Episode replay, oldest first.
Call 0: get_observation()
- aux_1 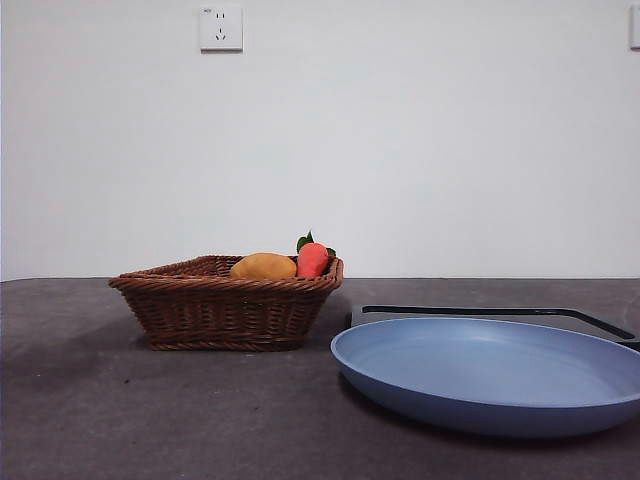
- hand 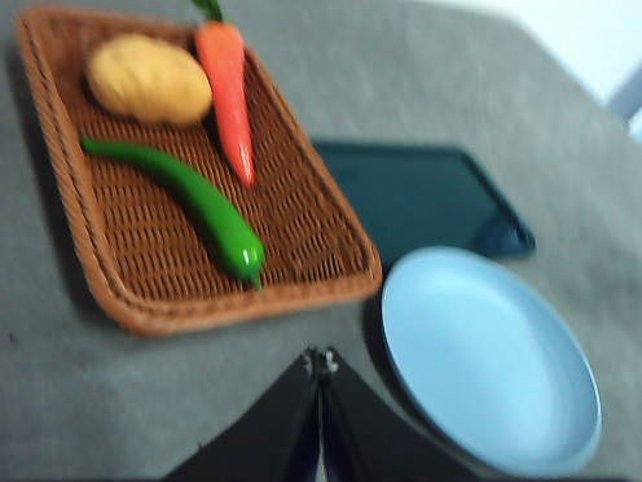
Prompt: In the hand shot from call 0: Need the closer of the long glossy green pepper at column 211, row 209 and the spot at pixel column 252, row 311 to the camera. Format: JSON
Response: {"result": "spot at pixel column 252, row 311"}

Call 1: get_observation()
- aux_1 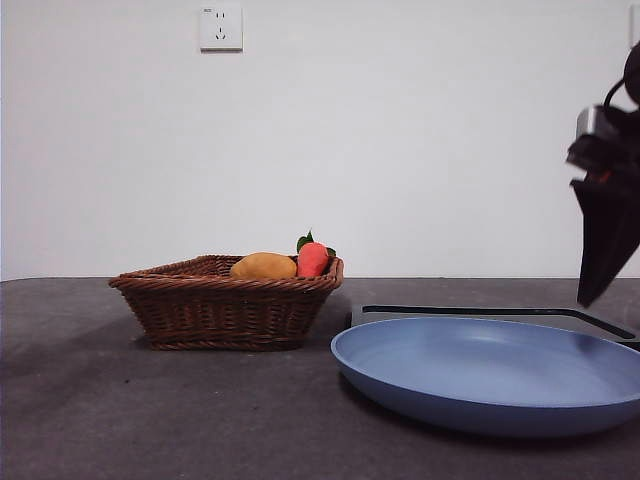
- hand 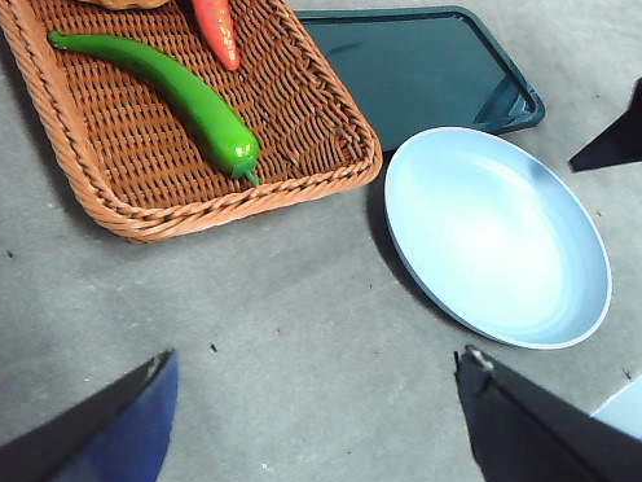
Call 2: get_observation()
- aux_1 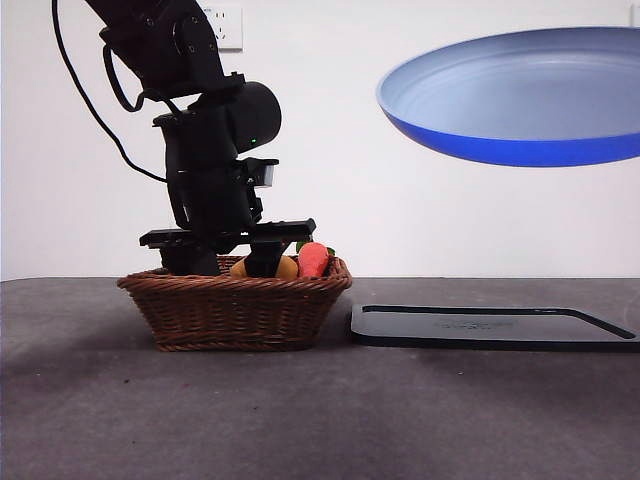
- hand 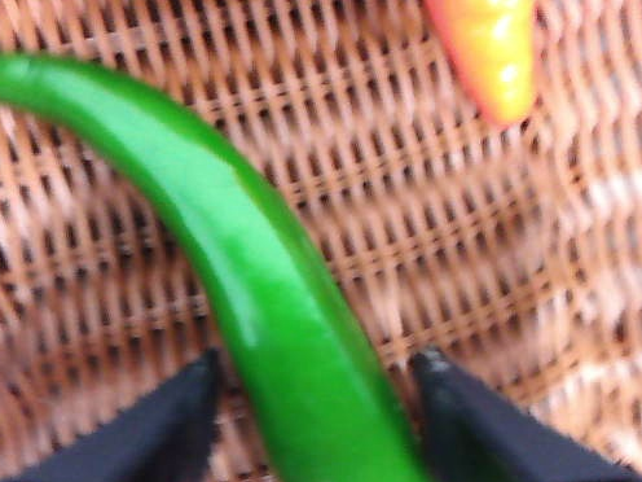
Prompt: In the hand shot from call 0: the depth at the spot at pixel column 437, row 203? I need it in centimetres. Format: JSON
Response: {"result_cm": 59.8}

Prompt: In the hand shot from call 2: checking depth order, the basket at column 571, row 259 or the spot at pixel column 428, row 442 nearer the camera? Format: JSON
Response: {"result": "spot at pixel column 428, row 442"}

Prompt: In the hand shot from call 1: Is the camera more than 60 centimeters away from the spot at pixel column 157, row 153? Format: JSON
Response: {"result": false}

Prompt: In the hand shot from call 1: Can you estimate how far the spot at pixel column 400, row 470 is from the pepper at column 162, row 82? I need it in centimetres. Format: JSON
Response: {"result_cm": 28.4}

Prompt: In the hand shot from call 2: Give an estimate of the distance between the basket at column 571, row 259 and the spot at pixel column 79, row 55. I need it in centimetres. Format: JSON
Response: {"result_cm": 12.9}

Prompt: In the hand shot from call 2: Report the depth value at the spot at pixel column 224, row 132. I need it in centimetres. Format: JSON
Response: {"result_cm": 14.2}

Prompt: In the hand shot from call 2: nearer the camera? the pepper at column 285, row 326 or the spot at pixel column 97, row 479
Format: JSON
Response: {"result": "spot at pixel column 97, row 479"}

